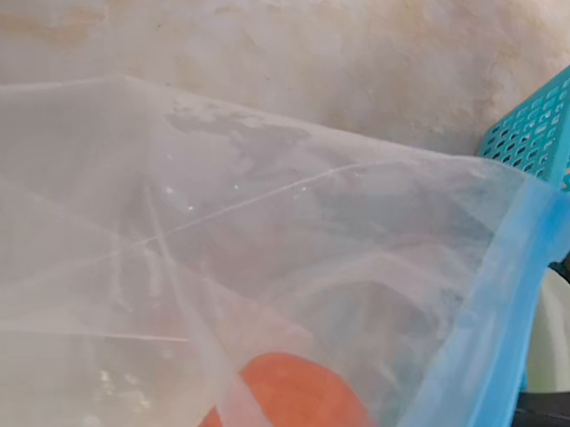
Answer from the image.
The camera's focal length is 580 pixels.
Input: distance camera the spot at x=533, y=130
Roughly is fine.
Output: approx. 14 inches
Input: distance camera the spot at x=8, y=384
Roughly is fine.
Output: approx. 9 inches
Input: distance camera the spot at x=508, y=152
Roughly is fine.
Output: approx. 15 inches
